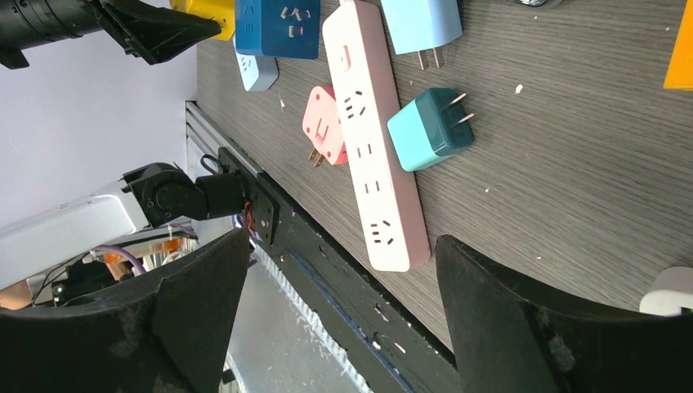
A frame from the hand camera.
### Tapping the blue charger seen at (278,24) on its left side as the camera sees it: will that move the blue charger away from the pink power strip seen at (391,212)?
No

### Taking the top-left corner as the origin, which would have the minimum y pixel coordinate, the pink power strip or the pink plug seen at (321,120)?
The pink plug

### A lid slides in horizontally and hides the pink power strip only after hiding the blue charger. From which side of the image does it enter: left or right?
Left

